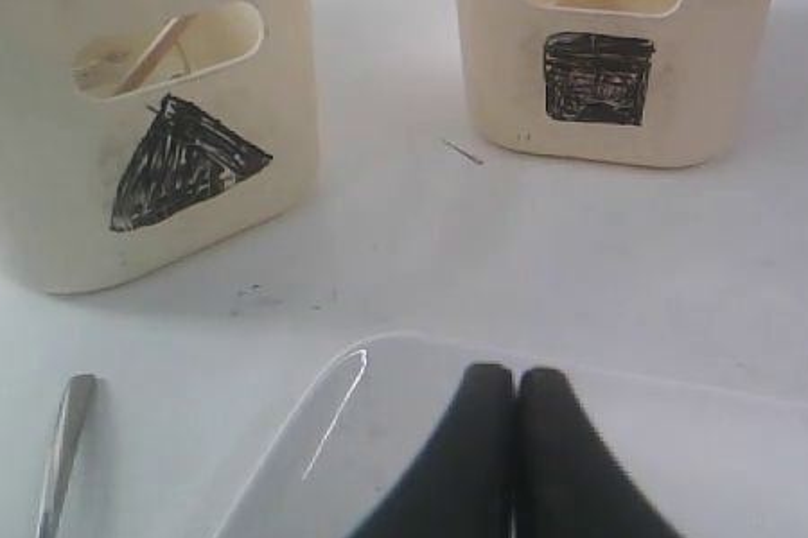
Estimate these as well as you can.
How far past the fingertips, in the pointing direction, is the plate seen at [751, 497] in mm? Just the number.
Answer:
157
My fingers vs the plate seen at [751, 497]: how far apart, left to right in mm?
Answer:
right by 87
